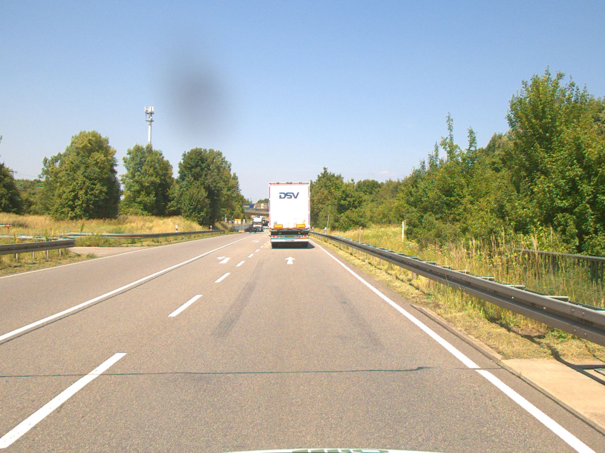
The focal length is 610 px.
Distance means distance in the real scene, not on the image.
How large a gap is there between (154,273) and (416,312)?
1049 centimetres

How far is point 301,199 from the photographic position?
3735 cm

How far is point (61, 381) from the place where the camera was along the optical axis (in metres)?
5.86

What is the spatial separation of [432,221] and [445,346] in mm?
20380

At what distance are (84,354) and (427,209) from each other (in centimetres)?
2724

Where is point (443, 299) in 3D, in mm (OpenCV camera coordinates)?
(2577, 1268, 11112)

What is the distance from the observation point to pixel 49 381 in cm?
584

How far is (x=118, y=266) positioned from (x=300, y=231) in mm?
17444

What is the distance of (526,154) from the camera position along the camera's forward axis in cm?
1821

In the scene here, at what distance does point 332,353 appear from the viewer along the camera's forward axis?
7241 mm

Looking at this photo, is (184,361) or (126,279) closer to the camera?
(184,361)

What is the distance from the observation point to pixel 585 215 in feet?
49.3

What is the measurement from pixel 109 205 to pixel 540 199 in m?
69.5

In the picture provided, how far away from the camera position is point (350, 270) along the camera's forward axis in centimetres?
2023

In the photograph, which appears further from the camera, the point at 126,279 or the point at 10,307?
the point at 126,279

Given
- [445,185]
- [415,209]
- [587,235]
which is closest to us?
[587,235]

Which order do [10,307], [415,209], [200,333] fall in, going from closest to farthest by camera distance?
1. [200,333]
2. [10,307]
3. [415,209]

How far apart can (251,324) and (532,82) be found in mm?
12268

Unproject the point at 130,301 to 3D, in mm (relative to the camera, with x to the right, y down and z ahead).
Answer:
(-3322, 1388, 11813)

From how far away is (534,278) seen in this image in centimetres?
868

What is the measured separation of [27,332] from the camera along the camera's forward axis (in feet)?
28.0

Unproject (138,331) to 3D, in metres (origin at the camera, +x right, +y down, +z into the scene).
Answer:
(-2.33, 1.42, 8.69)

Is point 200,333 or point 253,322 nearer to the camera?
point 200,333
